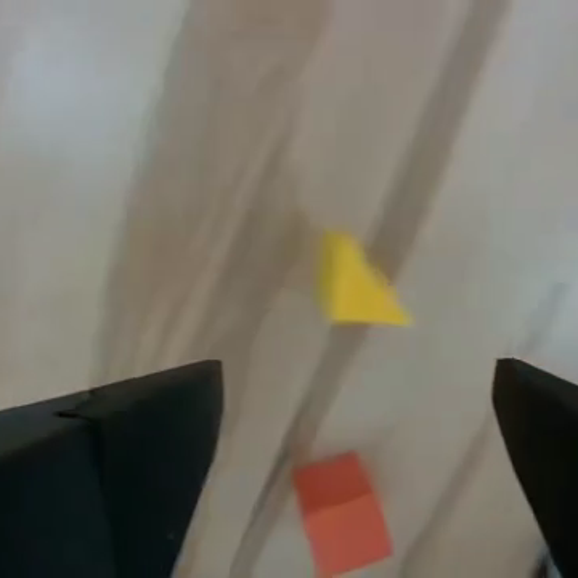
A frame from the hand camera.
**From the tips of the fingers, how far is it to the yellow wedge in millimeters?**
70

**How far above or below the gripper's pointing line is the orange cube in the wrist camera image in millimeters?**
90 down

**What's the distance from my viewpoint to the orange cube in millimeters?**
196

